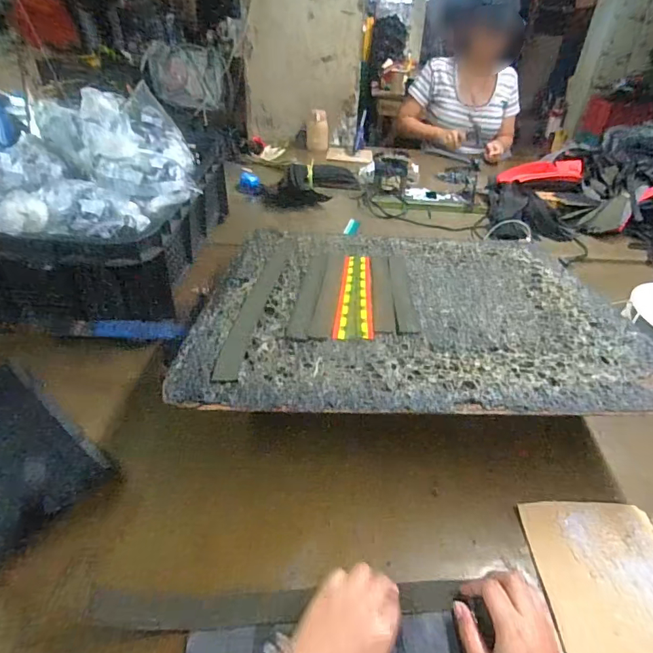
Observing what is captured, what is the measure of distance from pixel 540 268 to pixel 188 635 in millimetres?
703

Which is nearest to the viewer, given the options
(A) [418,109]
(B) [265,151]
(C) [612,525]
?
(C) [612,525]

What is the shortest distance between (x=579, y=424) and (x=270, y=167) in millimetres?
1170

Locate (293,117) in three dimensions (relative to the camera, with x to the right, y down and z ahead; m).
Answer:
(-0.129, -0.844, 1.779)

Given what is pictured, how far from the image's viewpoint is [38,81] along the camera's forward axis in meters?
1.602

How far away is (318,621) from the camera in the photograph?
0.390 meters

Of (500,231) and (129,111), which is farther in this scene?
(500,231)

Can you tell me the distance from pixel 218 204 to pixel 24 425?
633 mm

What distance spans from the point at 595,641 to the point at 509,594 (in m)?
0.109

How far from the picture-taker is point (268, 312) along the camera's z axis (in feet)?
2.019

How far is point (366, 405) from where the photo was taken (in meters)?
0.455

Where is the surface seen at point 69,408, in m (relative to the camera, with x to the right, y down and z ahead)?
(-0.353, 0.111, 0.655)

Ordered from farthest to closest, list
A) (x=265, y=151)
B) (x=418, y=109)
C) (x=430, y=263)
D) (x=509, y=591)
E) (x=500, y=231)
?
(x=418, y=109) → (x=265, y=151) → (x=500, y=231) → (x=430, y=263) → (x=509, y=591)

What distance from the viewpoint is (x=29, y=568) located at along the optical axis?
0.485 metres

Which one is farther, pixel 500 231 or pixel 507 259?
pixel 500 231

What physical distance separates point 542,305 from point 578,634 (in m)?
0.386

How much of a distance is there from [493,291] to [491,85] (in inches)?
57.44

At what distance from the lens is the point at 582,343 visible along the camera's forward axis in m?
0.536

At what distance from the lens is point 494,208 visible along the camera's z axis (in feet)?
3.988

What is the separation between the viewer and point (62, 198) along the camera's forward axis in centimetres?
68.8

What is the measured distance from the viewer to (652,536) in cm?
50.9

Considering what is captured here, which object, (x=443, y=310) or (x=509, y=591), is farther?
(x=443, y=310)

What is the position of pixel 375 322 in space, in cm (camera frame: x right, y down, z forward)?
(6.5, -0.7, 58.5)
